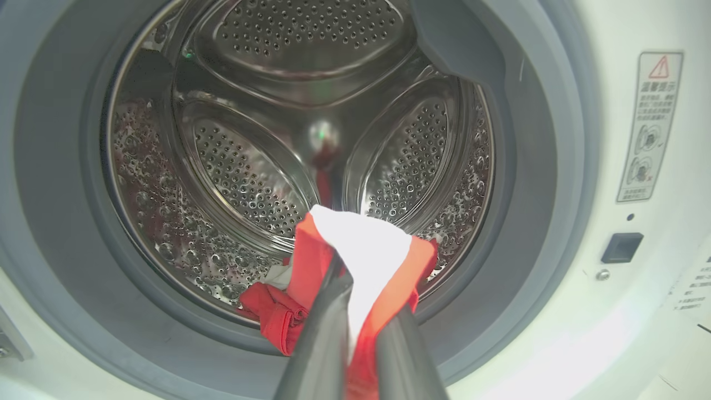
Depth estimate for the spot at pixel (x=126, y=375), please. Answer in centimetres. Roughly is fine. 14
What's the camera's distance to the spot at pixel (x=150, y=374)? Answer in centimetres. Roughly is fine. 15
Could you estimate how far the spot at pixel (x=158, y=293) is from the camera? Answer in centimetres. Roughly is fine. 19
